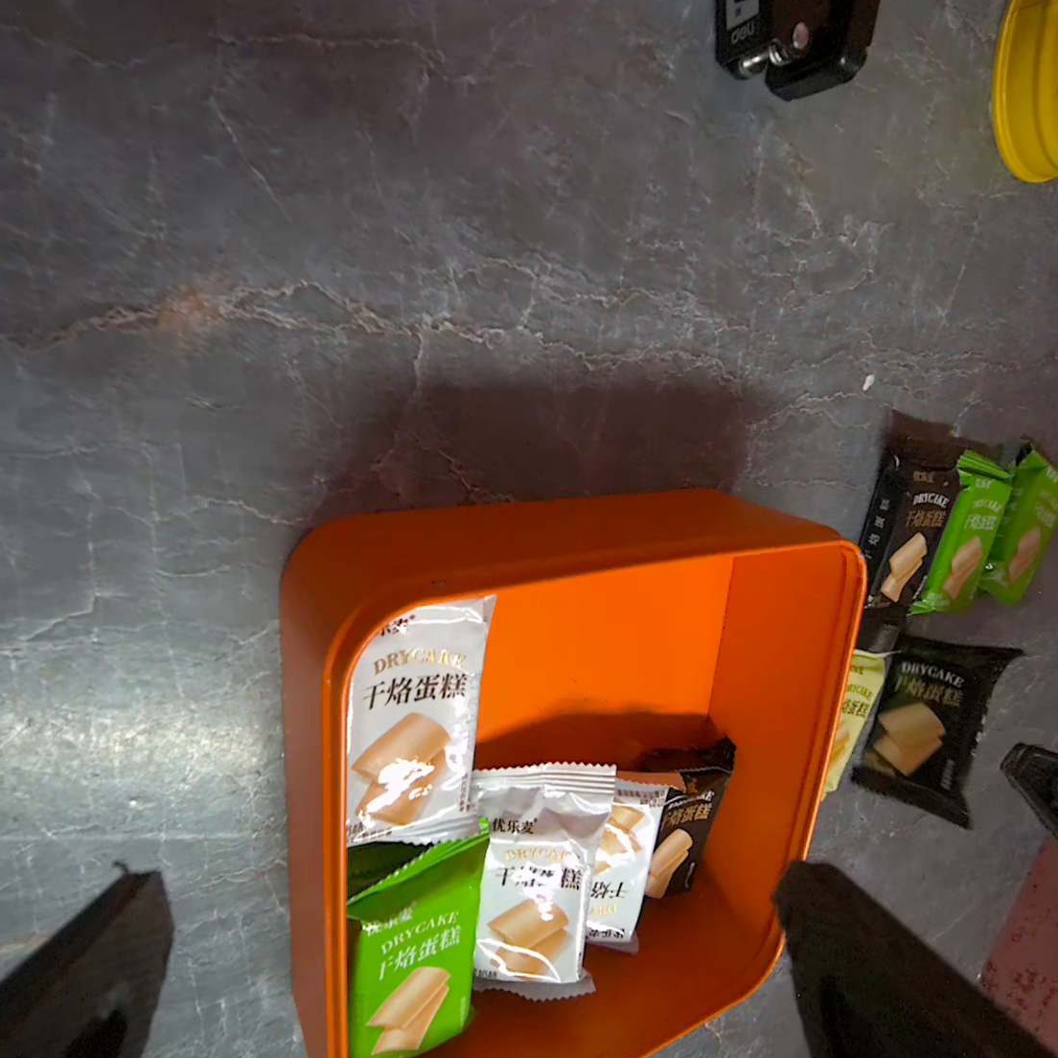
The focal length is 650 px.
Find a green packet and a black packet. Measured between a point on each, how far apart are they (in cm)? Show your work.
Green packet: at (1043, 488), depth ≈ 34.6 cm
Black packet: at (940, 676), depth ≈ 32.0 cm
Gap across the image ≈ 11.6 cm
Depth gap = 34.6 - 32.0 = 2.6 cm
Straight-line distance = √(gap across the image² + depth gap²) = √(11.6² + 2.6²) = 11.9 cm
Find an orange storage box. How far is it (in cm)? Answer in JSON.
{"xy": [678, 608], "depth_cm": 26.4}
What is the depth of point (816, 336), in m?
0.261
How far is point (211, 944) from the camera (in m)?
0.210
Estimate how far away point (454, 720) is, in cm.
18.7
